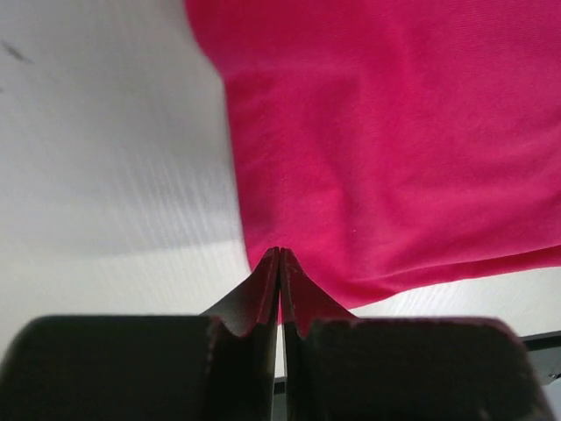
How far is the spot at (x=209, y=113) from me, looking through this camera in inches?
4.6 in.
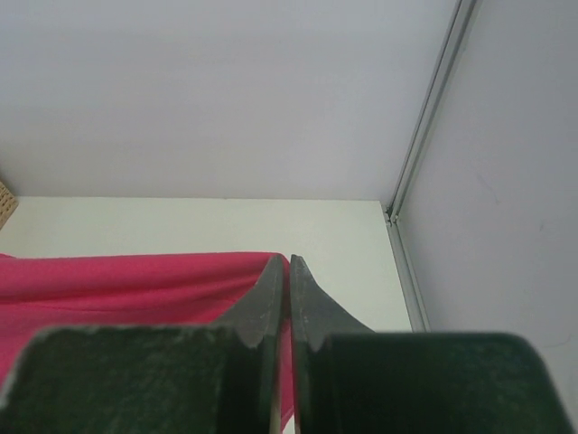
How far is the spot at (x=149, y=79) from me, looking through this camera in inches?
26.5 in.
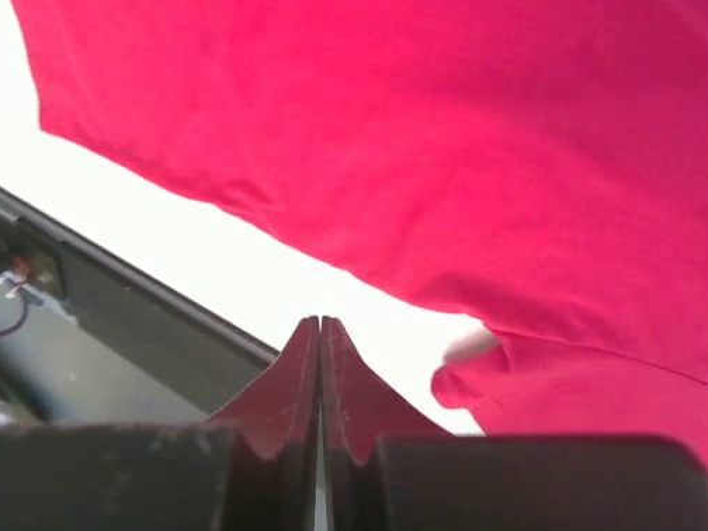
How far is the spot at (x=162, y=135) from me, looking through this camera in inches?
14.6 in.
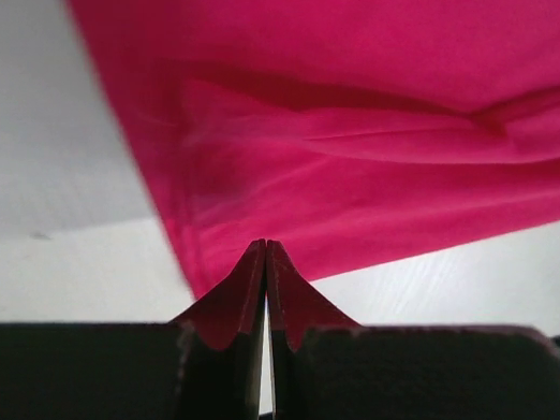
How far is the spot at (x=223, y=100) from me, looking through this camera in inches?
4.9 in.
